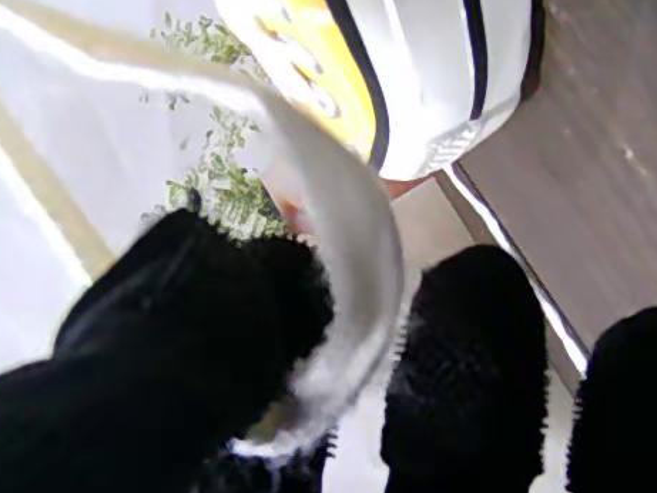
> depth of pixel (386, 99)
That's 14.9 centimetres.
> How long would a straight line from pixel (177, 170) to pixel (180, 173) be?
It's about 0.3 centimetres.
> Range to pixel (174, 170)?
I'd estimate 56.4 centimetres.
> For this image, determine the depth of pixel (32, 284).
Around 57.1 centimetres.
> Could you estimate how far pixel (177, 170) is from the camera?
It's roughly 56.5 centimetres from the lens.
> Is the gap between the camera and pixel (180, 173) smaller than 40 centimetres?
No.
